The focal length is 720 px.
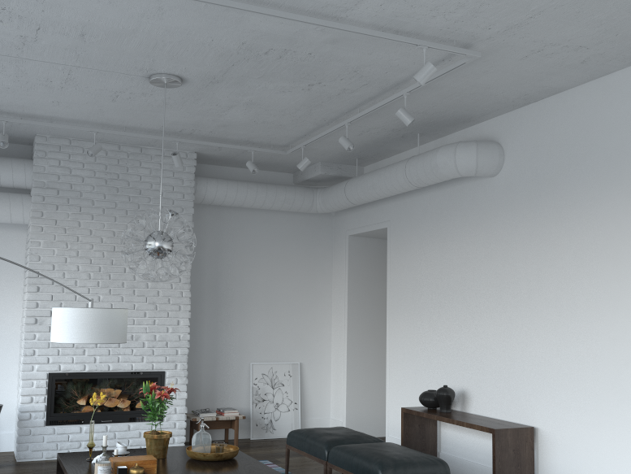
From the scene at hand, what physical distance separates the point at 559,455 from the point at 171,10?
4184mm

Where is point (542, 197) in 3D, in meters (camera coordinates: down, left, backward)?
(-0.31, -1.82, -5.77)

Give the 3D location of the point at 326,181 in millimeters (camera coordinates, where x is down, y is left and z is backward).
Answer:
(-676, -129, -8817)

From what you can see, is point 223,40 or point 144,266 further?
point 144,266

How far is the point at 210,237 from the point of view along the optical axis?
8527mm

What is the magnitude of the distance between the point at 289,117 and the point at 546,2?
2888 mm

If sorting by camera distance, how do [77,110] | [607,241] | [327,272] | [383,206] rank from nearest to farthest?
[607,241] → [77,110] → [383,206] → [327,272]

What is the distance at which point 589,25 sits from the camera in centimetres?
438

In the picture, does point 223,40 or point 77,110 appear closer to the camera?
point 223,40

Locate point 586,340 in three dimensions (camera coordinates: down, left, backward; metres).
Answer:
(0.75, -1.98, -5.25)

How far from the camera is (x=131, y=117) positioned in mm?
6600

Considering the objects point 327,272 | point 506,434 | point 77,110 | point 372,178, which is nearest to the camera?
point 506,434

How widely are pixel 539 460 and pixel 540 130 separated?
2.61 m

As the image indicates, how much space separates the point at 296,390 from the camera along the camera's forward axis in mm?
8745

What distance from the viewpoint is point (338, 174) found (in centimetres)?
843

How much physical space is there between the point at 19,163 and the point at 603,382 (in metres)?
5.77

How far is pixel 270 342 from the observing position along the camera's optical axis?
872cm

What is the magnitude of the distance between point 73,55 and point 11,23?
58 cm

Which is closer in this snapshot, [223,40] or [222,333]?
[223,40]

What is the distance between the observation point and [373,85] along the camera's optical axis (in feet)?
18.3

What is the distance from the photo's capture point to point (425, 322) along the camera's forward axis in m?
7.17

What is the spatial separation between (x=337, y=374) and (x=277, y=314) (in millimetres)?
1053

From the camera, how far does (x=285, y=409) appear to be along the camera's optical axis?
8.64m
